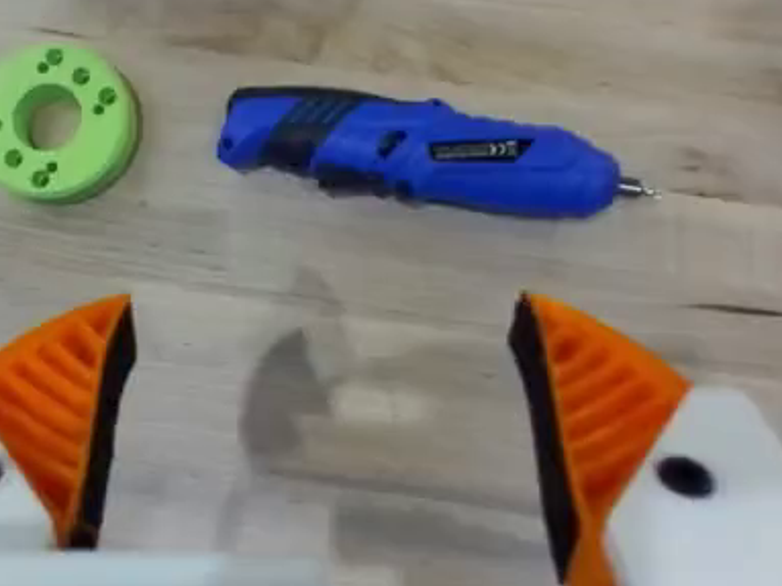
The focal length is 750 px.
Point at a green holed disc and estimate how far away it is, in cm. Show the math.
Pixel: (54, 72)
Endpoints: (53, 45), (53, 201)
Apparent span = 201 - 45 = 156 px
Physical span: about 8.7 cm
Distance from the camera = focal length * physical span / apparent span = 750 * 8.7 / 156 = 41.8 cm
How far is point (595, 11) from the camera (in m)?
0.422
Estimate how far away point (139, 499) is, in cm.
39.5
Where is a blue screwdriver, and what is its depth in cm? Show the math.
Pixel: (380, 145)
Endpoints: (223, 126), (626, 176)
Apparent span = sqrt((626 - 223)^2 + (176 - 126)^2) = 406 px
Physical span: about 20.1 cm
Distance from the camera = focal length * physical span / apparent span = 750 * 20.1 / 406 = 37.1 cm
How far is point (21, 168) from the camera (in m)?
0.401
